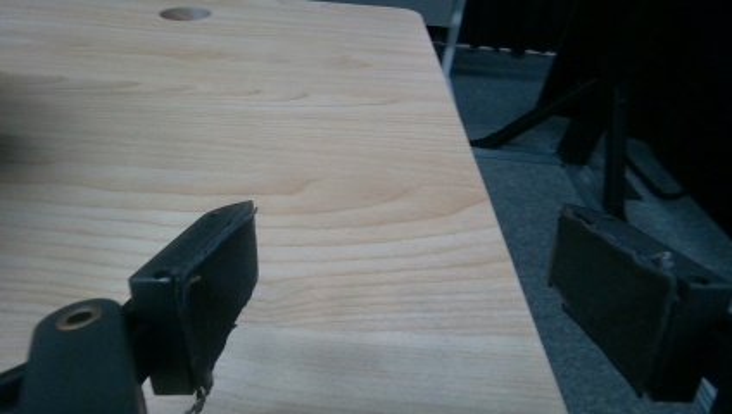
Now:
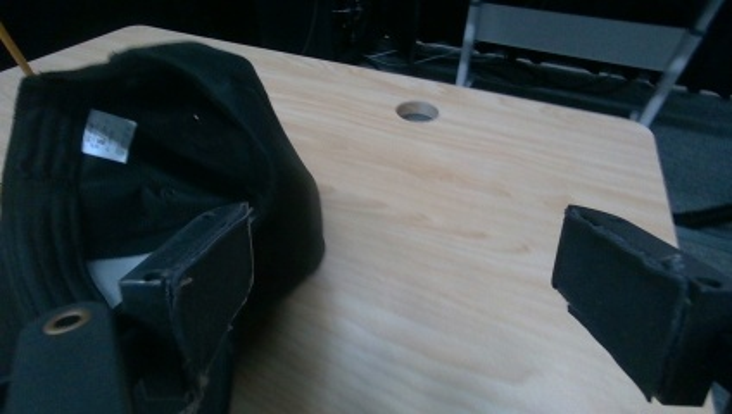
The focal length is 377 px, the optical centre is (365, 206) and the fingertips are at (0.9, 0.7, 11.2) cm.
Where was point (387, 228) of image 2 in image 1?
[139, 101]
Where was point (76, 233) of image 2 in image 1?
out of view
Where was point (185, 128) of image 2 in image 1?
out of view
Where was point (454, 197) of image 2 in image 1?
[226, 69]
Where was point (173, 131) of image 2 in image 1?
out of view
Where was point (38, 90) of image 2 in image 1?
out of view
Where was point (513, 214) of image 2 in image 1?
[292, 74]
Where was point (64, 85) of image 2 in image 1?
out of view
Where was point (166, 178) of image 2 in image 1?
out of view
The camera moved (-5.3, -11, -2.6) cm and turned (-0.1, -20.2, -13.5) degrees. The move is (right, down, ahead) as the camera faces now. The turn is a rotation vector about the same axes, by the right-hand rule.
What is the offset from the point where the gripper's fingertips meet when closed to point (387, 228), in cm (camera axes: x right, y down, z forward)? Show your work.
In image 1: (139, 101)
Lens distortion: small
With the camera's turn undone = (139, 101) rotated by (0.1, 20.2, 13.5) degrees = (318, 83)
Parallax in y = 83 - 228 = -145 px
Pixels from centre = 83 - 206 = -123 px
Depth = (focal length × move down - pixels from centre × move ahead) / parallax = (377 × (-11) - (-123) × (-2.6)) / (-145) = (-4147 - 319.8) / (-145) = -4466.8 / (-145) = 30.8 cm
Right of the camera = (x - centre x) × depth / focal length = (387 - 365) × 30.8 / 377 = 1.8 cm
Down from the camera = (y - centre y) × depth / focal length = (228 - 206) × 30.8 / 377 = 1.8 cm
From the fingertips = (right, down, depth) - fingertips = (1.8, 1.8, 30.8) - (0.9, 0.7, 11.2) = (0.9, 1.1, 19.6) cm
Between the fingers? no
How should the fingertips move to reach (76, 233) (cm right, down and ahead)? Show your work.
In image 1: out of view, so can't triangulate
Depth by eye ≈ 23.7 cm
Right of the camera ≈ -18.4 cm
Down from the camera ≈ 1.7 cm
From the fingertips = (right, down, depth) - fingertips = (-18.4, 1.7, 23.7) - (0.9, 0.7, 11.2) = (-19.3, 1.0, 12.5) cm
Between the fingers? no
